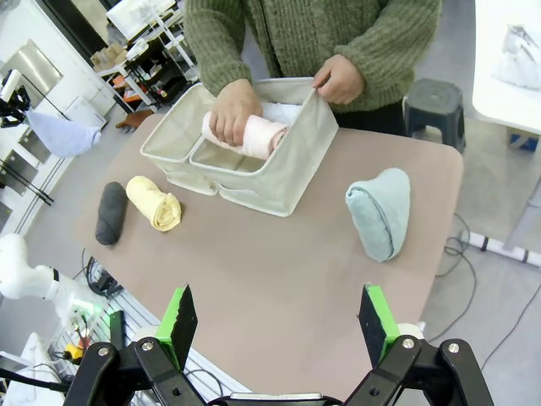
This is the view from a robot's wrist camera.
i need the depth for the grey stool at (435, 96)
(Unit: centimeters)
126.7 centimeters

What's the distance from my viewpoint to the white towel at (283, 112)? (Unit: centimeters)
70.2 centimeters

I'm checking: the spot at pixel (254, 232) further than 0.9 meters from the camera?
no

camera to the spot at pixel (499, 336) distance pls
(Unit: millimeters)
993 millimeters

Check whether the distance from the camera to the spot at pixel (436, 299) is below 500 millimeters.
no

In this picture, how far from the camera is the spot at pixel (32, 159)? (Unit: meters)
3.228 meters

